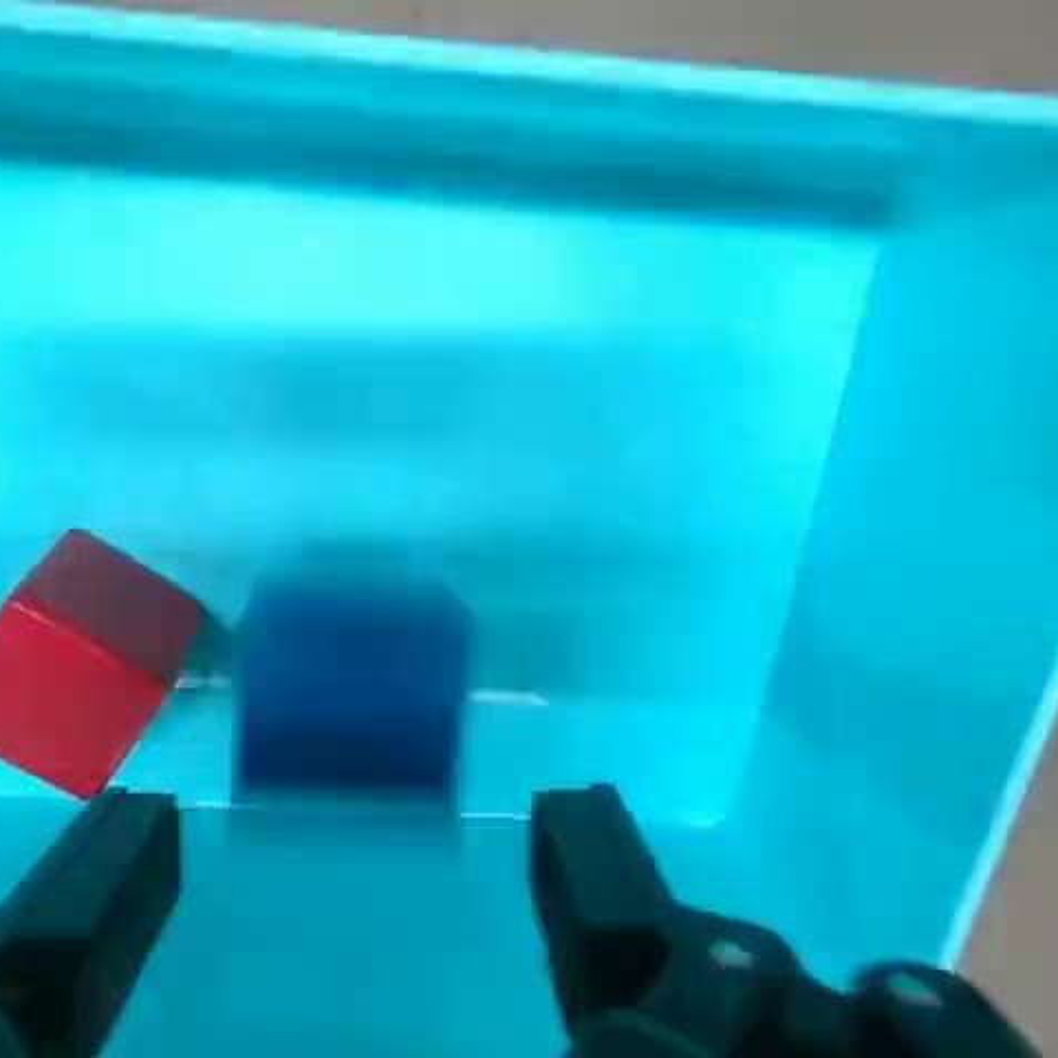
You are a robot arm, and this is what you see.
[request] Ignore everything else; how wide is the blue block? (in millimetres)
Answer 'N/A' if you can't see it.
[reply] Looks like 68 millimetres.
